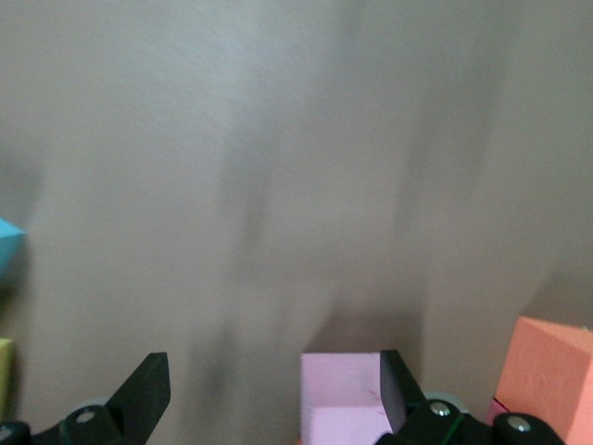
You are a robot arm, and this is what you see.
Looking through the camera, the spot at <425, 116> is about 22.8 cm away.
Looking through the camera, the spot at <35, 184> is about 21.8 cm away.
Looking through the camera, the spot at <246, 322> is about 23.5 cm away.
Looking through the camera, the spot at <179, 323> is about 23.3 cm away.
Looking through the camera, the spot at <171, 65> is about 21.5 cm away.
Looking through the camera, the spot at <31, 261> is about 22.3 cm away.
